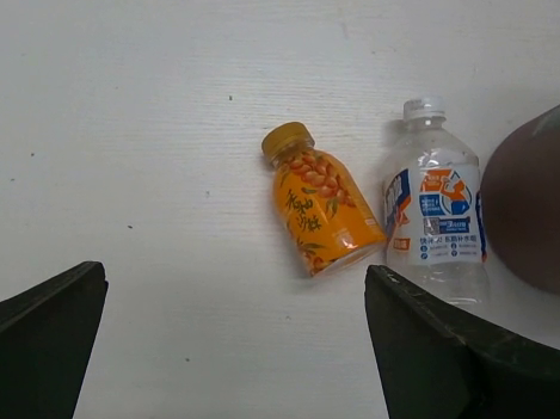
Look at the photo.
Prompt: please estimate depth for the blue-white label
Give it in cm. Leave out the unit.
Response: 34.2

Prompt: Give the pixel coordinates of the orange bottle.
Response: (320, 203)

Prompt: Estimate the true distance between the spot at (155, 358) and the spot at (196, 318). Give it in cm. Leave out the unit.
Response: 4.7

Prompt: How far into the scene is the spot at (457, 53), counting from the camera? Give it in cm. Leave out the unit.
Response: 42.3

